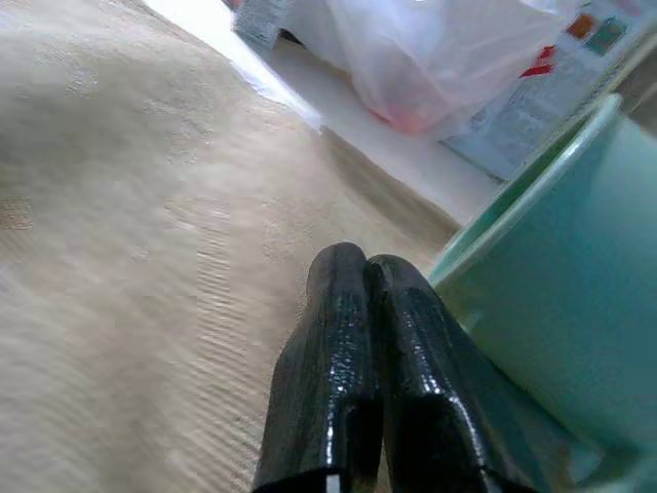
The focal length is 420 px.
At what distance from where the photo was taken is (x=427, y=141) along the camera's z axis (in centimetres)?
31.5

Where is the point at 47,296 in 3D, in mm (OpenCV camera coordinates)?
(-55, 12, 82)

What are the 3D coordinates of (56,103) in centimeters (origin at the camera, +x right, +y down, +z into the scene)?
(-8.2, -4.1, 12.6)

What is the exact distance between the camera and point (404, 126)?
0.982 ft

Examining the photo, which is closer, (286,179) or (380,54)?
(286,179)

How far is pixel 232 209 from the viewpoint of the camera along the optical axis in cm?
13.2

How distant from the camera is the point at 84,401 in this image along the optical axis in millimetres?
73

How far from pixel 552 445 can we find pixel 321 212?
102mm

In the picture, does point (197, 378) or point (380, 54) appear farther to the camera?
point (380, 54)

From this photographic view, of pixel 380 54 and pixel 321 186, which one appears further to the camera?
pixel 380 54

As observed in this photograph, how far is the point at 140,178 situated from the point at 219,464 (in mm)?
82

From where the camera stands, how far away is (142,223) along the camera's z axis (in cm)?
10.9

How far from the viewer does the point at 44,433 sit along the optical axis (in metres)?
0.067

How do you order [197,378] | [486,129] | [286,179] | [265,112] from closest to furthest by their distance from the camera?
[197,378]
[286,179]
[265,112]
[486,129]

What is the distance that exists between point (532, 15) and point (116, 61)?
0.201 meters

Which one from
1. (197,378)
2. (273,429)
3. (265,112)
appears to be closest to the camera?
(273,429)

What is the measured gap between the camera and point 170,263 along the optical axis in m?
0.104

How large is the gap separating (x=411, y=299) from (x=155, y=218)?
0.246ft

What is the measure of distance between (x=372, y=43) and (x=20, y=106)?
0.192 m

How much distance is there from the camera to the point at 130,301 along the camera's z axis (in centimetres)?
9.1

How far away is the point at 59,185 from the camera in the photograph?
0.341 ft

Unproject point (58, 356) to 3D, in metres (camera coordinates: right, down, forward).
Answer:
(-0.049, 0.022, 0.075)

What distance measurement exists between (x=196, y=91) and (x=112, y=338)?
0.129 meters
